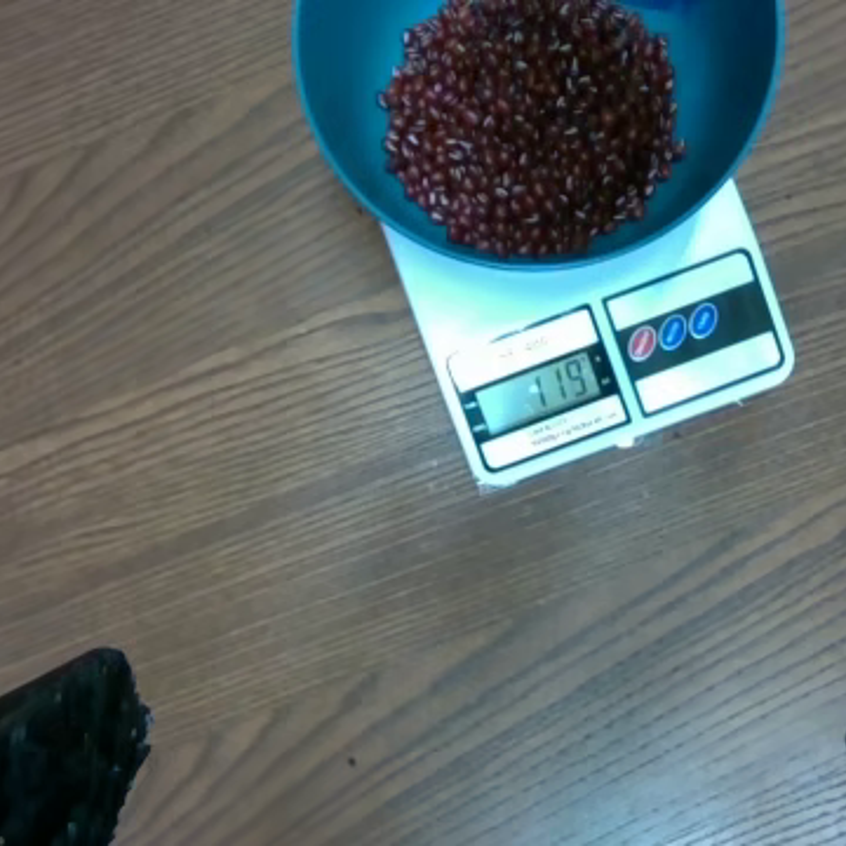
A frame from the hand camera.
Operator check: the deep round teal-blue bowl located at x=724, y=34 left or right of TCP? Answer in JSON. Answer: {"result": "right"}
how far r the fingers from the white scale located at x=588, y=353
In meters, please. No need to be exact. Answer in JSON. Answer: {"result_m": 0.25}
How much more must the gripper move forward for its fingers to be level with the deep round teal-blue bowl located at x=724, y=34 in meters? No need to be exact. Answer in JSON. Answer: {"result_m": 0.26}
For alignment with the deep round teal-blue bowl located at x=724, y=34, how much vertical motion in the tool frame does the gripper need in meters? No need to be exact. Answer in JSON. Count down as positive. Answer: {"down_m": -0.08}
